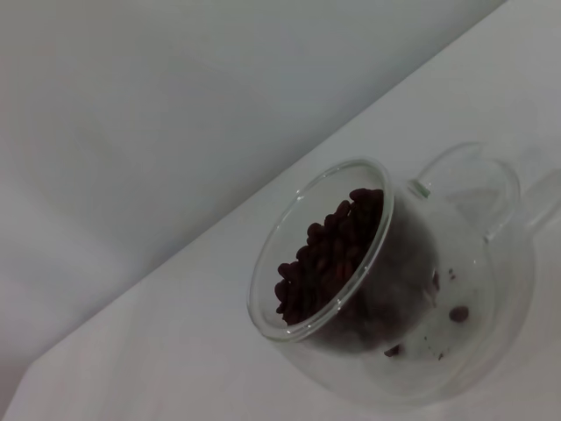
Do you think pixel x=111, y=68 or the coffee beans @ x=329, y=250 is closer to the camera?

the coffee beans @ x=329, y=250

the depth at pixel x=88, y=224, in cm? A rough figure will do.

57 cm

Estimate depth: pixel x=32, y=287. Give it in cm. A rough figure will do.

66 cm

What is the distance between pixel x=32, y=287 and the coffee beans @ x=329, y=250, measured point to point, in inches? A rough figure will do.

21 in

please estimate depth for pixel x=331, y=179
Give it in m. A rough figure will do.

0.24 m

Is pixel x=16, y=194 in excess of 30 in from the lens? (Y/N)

N

